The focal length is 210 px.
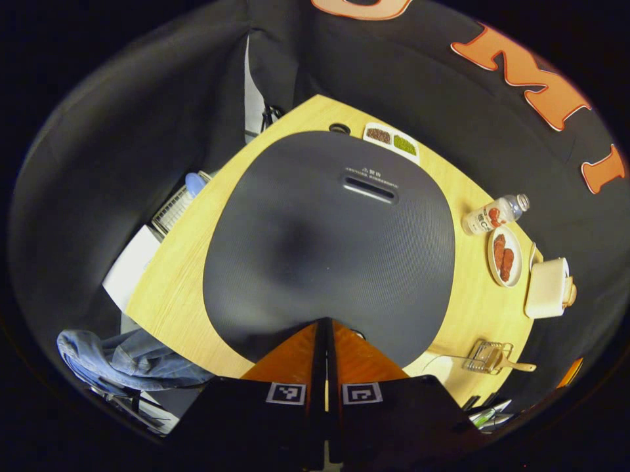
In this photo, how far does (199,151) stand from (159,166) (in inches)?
10.48

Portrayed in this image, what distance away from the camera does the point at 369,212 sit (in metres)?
0.203

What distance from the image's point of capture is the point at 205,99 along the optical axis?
589 millimetres

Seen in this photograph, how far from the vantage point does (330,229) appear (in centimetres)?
19.2

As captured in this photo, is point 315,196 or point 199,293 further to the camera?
point 199,293

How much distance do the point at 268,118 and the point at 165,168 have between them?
0.600 meters

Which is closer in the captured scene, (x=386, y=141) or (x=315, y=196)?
(x=315, y=196)

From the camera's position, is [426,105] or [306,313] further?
[426,105]

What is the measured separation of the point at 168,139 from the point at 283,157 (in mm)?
736

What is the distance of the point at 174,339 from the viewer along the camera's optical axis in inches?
9.35

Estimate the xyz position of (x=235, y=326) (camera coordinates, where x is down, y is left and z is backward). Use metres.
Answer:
(0.085, 0.066, -0.150)

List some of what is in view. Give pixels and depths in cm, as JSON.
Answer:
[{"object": "tabletop", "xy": [182, 275], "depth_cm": 28.2}]

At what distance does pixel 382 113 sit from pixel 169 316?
793 mm

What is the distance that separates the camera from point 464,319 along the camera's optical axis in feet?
1.180

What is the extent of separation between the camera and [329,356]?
0.104m

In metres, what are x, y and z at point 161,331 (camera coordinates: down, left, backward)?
(0.174, 0.248, -0.236)

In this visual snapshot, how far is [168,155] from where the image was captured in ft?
2.147

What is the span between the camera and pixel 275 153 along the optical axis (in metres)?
0.210
